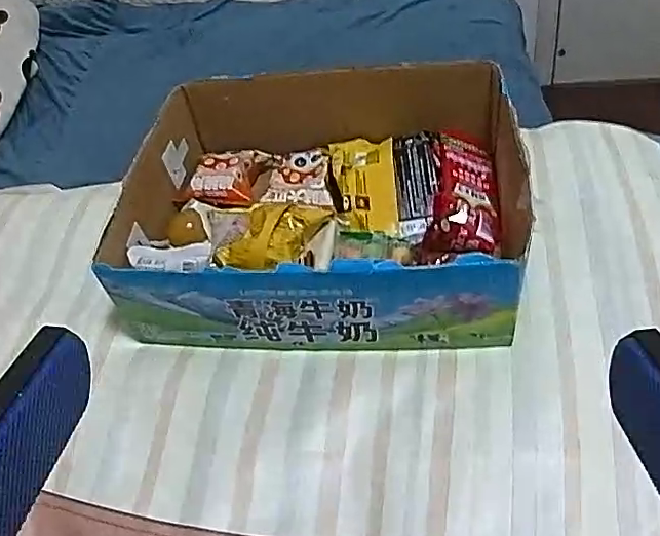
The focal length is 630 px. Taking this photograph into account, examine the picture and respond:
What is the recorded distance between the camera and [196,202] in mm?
658

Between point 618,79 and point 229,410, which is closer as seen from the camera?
point 229,410

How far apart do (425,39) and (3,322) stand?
1342 mm

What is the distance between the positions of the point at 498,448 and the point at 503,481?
0.029 meters

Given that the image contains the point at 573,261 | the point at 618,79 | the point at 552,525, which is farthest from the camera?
the point at 618,79

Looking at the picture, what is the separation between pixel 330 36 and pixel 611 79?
1.267 meters

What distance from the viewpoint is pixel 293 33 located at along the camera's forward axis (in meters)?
1.695

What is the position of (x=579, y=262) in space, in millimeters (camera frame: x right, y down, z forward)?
(235, -1, 569)

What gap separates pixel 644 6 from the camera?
78.68 inches

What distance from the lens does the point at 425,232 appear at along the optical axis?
59.0cm

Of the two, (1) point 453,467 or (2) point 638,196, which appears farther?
(2) point 638,196

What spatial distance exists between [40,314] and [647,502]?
22.98 inches

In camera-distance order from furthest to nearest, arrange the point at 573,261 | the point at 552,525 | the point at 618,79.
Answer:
the point at 618,79, the point at 573,261, the point at 552,525

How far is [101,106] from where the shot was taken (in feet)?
4.900

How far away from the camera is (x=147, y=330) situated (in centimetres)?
57.8

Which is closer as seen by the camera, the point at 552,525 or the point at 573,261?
the point at 552,525

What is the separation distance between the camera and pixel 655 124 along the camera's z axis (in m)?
2.036

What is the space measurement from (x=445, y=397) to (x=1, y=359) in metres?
0.429

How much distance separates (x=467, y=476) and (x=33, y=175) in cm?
124.1

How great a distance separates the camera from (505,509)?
0.444 metres

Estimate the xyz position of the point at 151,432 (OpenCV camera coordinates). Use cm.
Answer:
(-15.5, 14.7, 52.6)

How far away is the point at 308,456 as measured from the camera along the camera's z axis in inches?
19.79

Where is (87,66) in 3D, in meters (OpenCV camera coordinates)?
(-0.691, -0.549, 1.629)
